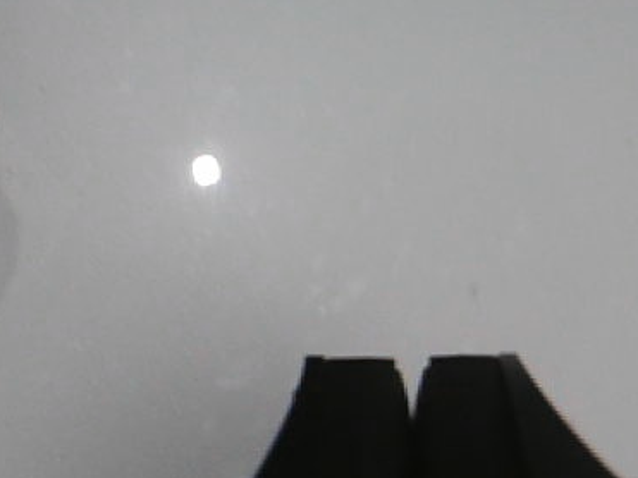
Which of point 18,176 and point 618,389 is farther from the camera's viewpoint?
point 18,176

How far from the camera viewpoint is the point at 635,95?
39.2 centimetres

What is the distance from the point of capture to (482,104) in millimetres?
392

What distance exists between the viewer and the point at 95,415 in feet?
1.091

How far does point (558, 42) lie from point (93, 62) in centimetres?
22.5

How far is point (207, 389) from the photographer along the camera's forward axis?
0.335 metres

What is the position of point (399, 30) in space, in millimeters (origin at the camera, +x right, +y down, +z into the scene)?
(40, -104, 415)

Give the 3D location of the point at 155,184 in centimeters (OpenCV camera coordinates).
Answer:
(-7.1, -2.4, 37.8)

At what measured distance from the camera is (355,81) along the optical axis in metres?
0.401

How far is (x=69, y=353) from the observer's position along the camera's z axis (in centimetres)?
34.5

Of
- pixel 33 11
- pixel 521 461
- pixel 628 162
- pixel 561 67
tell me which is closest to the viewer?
pixel 521 461

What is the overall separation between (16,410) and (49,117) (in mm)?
134

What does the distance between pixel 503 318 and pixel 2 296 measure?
0.661ft

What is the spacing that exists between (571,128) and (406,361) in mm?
139

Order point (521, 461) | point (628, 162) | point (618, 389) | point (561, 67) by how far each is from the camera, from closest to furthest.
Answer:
point (521, 461) → point (618, 389) → point (628, 162) → point (561, 67)

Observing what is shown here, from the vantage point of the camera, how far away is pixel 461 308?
13.62 inches

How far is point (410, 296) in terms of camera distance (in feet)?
1.146

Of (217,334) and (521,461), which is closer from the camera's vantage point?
(521,461)

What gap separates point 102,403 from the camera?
1.098 ft

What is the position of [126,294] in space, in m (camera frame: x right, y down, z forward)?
(-0.077, 0.022, 0.355)

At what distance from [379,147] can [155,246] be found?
107mm

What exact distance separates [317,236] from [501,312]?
0.084 m

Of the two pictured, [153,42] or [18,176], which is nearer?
[18,176]
